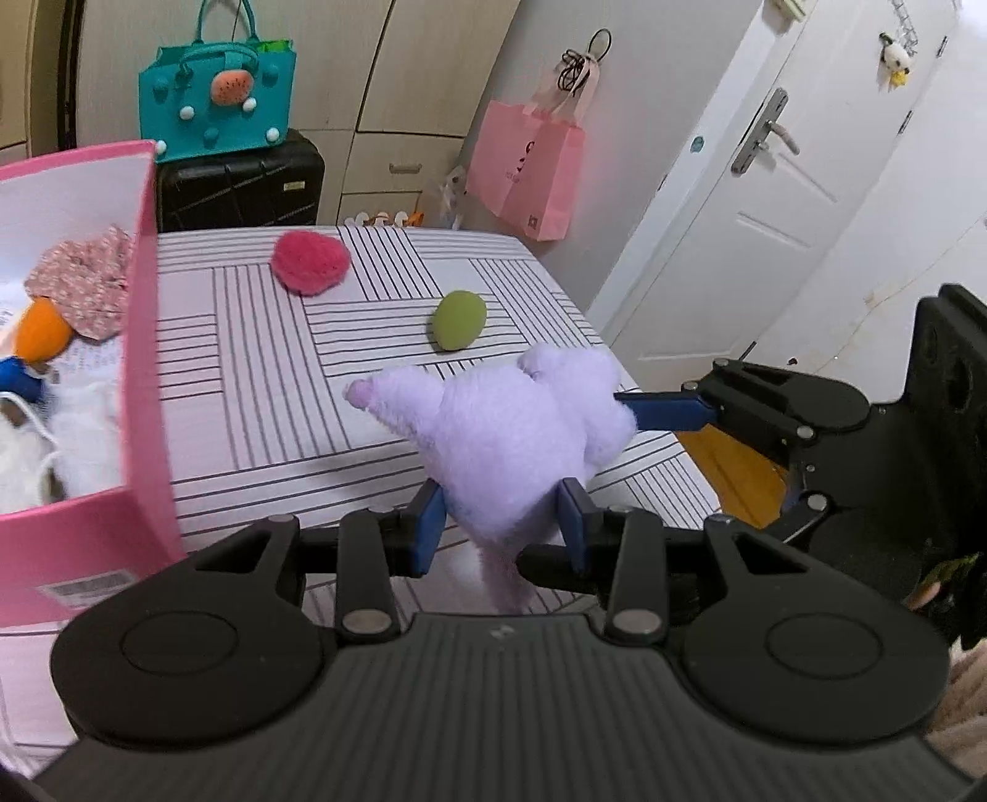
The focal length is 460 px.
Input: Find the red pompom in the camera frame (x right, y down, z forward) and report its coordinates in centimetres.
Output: (-14.4, -9.0, 32.6)
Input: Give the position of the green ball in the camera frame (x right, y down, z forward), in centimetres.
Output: (-3.1, -4.5, 34.7)
